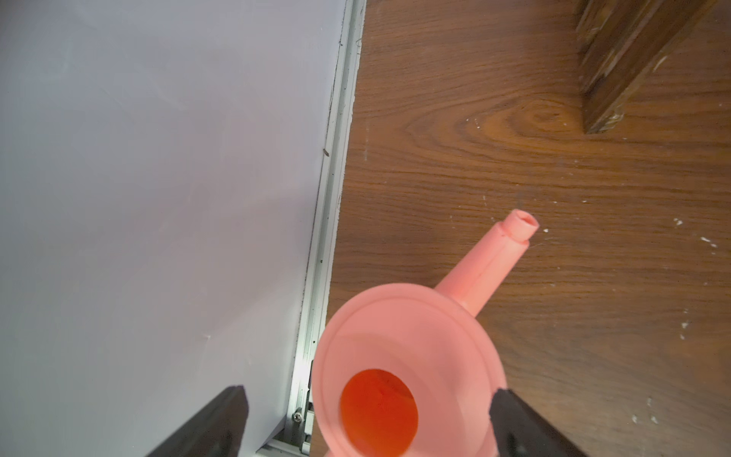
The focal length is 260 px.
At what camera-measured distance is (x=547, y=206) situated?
231 millimetres

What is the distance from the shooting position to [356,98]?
1.039ft

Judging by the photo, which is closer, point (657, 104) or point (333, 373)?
point (333, 373)

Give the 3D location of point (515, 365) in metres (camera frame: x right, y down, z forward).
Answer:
(0.125, 0.094, 0.213)

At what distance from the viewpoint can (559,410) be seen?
20.0 centimetres

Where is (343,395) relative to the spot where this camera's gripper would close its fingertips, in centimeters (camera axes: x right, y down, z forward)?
(-1.0, 1.5, 2.4)

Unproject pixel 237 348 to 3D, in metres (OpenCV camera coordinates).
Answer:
(-0.111, 0.084, 0.223)

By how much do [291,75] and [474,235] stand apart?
232mm

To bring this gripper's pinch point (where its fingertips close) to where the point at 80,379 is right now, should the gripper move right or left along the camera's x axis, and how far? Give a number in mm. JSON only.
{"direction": "left", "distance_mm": 141}

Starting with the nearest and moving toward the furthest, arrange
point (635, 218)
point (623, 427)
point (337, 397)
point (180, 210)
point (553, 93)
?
point (337, 397)
point (180, 210)
point (623, 427)
point (635, 218)
point (553, 93)

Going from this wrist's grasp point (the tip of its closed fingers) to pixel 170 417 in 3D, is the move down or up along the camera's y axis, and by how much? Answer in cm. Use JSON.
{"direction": "down", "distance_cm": 5.6}

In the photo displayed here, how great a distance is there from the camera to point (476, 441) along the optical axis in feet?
0.345

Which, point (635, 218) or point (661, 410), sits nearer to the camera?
point (661, 410)

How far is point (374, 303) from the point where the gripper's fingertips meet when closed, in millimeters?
37

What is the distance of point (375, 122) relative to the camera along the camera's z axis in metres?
0.300

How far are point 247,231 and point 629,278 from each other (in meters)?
0.316

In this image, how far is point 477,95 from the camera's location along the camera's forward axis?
0.269 m

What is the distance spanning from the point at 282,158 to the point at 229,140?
0.204 ft

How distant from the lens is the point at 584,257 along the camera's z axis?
21.6cm

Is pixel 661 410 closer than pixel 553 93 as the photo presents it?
Yes

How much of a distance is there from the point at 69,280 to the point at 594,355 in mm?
335

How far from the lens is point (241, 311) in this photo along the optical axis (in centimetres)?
22.3

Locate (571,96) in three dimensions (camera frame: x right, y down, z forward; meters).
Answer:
(0.195, -0.131, 0.242)

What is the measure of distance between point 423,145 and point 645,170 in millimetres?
187

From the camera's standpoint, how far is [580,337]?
20.6cm

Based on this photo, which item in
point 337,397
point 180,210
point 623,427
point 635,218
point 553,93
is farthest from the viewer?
point 553,93

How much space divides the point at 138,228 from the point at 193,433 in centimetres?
12.5
